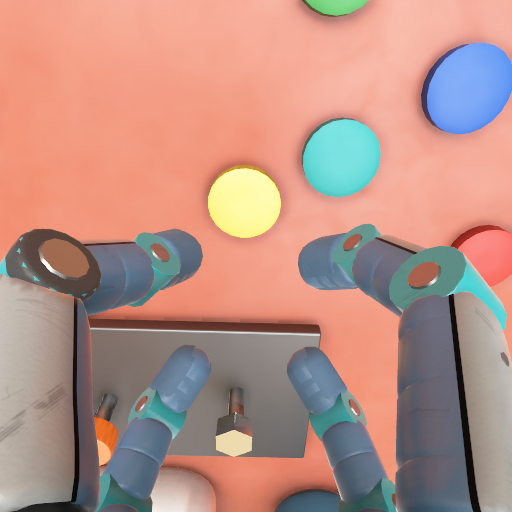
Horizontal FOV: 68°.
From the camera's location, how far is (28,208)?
23.6cm

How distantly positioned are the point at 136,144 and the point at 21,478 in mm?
203

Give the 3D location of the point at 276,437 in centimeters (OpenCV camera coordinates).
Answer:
(1.7, 15.4, 31.8)

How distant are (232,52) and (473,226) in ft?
0.59

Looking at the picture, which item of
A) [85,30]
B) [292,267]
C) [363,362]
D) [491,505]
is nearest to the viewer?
[491,505]

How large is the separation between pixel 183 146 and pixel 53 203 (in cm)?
9.1

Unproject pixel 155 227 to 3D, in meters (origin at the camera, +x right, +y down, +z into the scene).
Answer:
(-0.065, -0.018, 0.242)

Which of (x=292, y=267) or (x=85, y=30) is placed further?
(x=292, y=267)

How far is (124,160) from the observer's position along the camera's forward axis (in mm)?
222

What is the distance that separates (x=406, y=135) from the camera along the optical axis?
0.21 metres

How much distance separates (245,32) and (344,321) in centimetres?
19.6

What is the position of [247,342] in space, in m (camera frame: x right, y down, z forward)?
(-0.006, 0.062, 0.270)

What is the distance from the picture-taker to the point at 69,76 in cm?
20.1

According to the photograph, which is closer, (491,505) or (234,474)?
(491,505)

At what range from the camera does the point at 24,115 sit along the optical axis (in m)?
0.21

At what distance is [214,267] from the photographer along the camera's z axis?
0.838 feet

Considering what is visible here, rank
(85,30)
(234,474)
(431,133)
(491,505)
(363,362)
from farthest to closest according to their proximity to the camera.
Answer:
(234,474)
(363,362)
(431,133)
(85,30)
(491,505)

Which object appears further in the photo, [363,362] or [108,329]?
[363,362]

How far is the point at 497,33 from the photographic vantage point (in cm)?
19.2

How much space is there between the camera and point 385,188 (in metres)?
0.23

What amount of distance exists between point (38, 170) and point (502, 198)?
283mm

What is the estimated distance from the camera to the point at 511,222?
0.786 feet

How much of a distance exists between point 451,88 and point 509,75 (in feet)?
0.10
